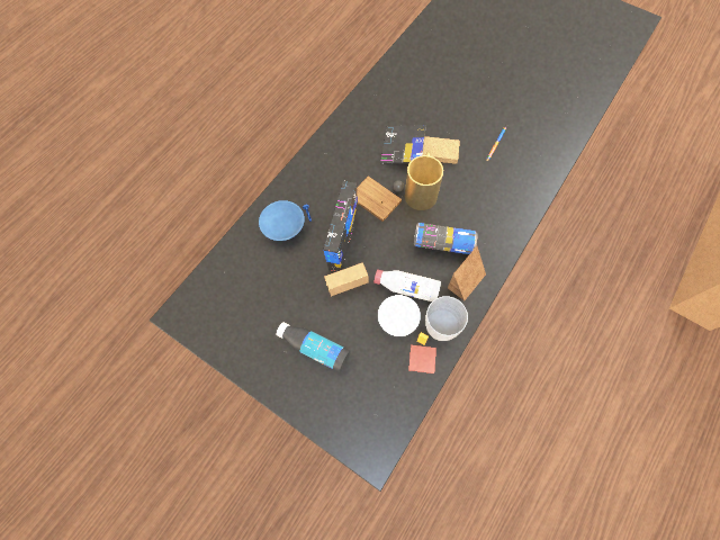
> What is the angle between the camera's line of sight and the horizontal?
68 deg
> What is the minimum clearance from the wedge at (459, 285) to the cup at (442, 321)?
1.5 in
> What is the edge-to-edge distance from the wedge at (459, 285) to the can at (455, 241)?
0.3 in
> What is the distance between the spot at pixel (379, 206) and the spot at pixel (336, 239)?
7.5 in
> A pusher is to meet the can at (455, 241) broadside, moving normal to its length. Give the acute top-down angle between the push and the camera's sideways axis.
75 deg
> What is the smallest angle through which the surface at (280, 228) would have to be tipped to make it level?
2 deg
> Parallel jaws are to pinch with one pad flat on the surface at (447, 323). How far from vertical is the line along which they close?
0 deg
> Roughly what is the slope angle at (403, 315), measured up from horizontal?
0 deg
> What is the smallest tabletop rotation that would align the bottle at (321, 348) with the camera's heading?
58 deg
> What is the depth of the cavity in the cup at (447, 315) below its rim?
2.8 in
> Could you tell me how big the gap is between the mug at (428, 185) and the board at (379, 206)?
0.4 in
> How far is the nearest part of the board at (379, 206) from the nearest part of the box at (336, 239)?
0.4 in
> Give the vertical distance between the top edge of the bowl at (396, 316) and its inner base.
0.8 in
